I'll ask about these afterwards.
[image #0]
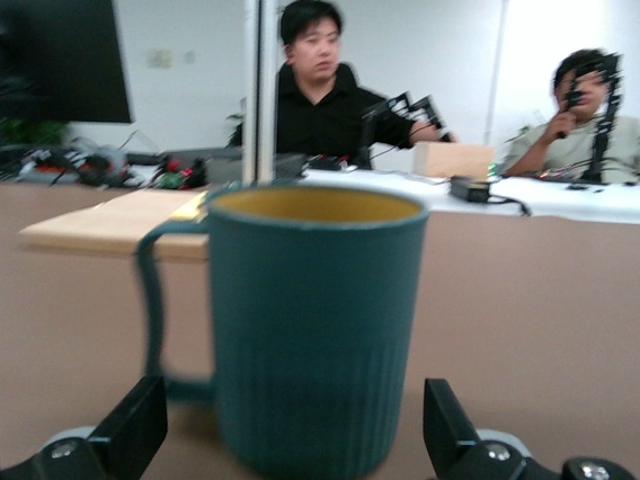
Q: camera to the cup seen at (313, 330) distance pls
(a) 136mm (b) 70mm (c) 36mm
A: (a)
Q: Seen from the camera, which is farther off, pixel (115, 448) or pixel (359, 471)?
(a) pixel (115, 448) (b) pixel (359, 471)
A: (b)
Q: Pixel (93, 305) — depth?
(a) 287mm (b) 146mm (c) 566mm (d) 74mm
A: (a)
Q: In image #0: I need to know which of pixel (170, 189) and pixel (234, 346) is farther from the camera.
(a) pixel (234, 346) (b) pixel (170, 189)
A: (b)
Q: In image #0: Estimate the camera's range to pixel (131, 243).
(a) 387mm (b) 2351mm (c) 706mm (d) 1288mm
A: (a)
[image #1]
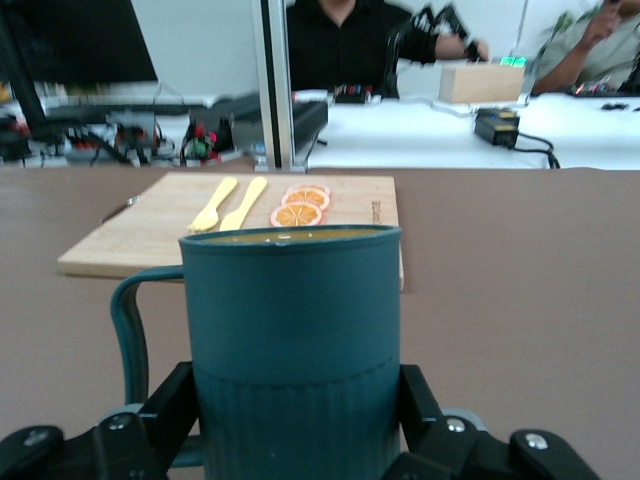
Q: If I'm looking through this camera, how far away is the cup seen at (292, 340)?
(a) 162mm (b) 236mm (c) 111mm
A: (c)
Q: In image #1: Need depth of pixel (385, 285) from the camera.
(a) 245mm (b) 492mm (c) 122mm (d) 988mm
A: (c)
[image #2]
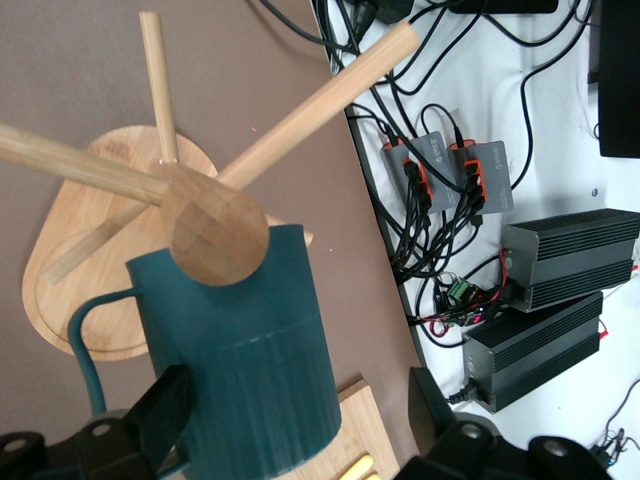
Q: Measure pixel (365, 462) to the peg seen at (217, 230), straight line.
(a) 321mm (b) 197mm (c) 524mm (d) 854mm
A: (c)
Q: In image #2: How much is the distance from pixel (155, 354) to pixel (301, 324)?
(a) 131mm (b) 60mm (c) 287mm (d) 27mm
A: (b)
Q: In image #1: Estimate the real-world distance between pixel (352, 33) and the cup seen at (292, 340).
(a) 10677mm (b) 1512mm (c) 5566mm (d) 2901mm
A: (b)
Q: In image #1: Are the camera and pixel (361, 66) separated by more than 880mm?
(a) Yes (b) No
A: (a)
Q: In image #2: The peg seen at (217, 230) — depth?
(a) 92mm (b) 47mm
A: (a)
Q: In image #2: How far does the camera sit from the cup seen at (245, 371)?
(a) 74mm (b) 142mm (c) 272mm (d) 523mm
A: (b)
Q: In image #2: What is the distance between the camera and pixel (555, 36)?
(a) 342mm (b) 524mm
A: (b)
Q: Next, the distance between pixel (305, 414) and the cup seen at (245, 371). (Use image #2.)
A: 31mm
